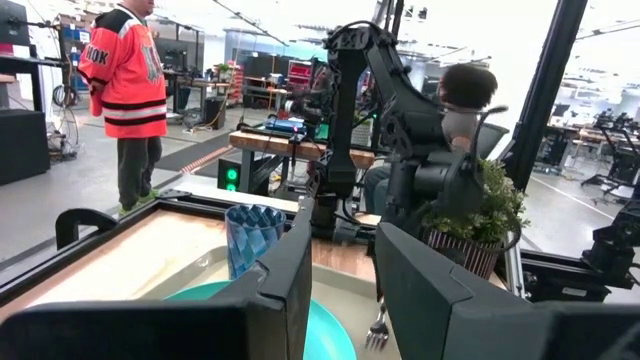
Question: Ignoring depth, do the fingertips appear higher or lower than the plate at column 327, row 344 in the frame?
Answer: higher

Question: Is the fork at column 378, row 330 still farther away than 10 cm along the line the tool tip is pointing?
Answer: yes

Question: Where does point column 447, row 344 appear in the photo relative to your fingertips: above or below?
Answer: below

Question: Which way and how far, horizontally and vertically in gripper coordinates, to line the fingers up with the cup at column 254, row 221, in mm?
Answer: left: 117 mm, down: 174 mm

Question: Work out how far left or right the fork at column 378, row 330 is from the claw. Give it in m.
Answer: right: 0.066 m

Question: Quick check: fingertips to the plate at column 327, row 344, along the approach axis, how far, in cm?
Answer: 19.8 cm

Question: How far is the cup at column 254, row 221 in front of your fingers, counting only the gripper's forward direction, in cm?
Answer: 35.7 cm

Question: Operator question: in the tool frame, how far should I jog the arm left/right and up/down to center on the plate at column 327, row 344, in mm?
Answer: left: 5 mm, down: 256 mm

